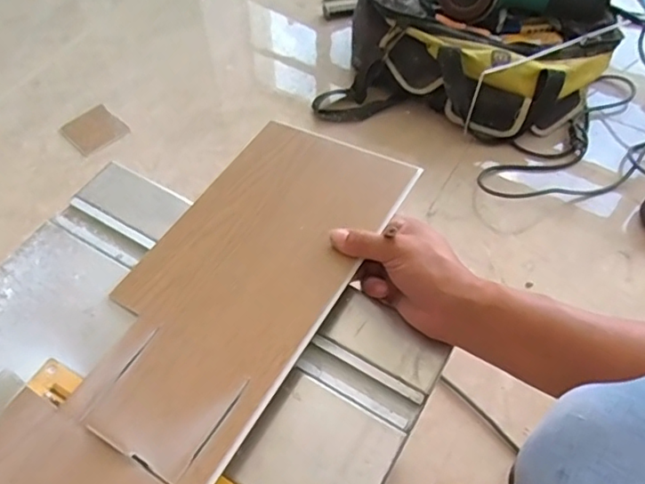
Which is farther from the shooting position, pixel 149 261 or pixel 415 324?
pixel 149 261

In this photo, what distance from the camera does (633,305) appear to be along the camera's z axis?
2.598 feet

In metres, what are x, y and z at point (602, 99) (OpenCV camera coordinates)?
(0.513, -0.261, 1.025)

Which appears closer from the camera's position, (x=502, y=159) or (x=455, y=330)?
(x=455, y=330)

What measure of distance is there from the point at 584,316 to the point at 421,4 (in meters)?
0.709

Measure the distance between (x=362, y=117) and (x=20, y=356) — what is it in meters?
0.683

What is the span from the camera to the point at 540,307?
41.7 centimetres

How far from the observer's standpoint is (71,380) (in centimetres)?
45.3

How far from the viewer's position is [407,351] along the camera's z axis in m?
0.466

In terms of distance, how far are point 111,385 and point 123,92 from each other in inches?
28.80

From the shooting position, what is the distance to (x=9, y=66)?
1104 millimetres

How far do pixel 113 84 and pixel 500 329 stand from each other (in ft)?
2.890

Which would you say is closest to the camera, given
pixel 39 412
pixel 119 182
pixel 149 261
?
pixel 39 412

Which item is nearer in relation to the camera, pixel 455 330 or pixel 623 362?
pixel 623 362

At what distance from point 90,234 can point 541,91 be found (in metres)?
0.739

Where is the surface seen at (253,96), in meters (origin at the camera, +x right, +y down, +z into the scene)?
(-0.126, -0.265, 1.018)

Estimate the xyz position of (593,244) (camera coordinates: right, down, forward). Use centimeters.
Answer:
(40.2, 0.3, 82.9)

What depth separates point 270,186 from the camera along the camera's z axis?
21.64 inches

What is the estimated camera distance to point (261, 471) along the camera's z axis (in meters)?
0.416

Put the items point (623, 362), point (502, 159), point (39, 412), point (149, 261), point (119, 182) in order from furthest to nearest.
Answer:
point (502, 159), point (119, 182), point (149, 261), point (39, 412), point (623, 362)

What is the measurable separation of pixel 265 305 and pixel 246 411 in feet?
0.300

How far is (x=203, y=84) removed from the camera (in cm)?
103.1

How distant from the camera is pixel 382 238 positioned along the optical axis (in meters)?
0.464
